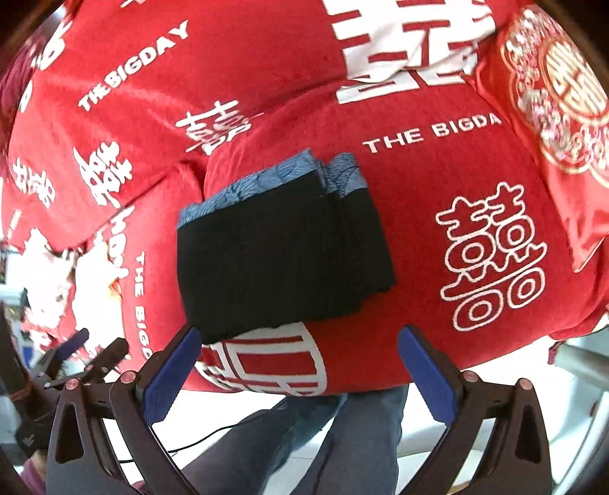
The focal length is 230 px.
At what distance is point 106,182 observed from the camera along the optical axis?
433 mm

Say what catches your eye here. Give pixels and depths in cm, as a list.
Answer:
- red sofa cover (457, 182): 25.7 cm

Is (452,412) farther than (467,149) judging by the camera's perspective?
No

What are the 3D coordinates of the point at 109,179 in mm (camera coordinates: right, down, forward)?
(-494, -204, 431)

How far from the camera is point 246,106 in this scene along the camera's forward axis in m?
0.373

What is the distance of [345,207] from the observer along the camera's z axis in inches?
9.86

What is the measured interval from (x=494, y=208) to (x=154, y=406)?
0.380m

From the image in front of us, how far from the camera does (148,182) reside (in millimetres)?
486

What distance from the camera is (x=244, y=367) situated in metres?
0.345

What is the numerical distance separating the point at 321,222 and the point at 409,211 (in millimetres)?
127

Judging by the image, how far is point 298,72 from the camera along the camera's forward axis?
1.026 feet

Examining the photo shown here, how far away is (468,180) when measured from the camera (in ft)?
0.822

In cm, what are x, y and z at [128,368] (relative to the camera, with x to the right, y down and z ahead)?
(-46.0, 29.4, 44.9)

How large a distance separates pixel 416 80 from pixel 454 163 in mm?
215

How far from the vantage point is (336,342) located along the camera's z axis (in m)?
0.291

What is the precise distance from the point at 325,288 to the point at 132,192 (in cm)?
57.0

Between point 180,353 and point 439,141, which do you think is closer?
point 180,353
